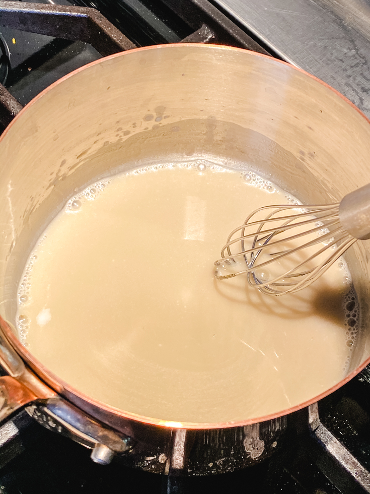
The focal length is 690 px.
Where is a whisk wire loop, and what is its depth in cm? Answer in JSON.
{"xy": [288, 250], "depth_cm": 33.0}
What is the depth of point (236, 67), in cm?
31.1
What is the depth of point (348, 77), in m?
0.33
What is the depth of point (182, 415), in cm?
30.3
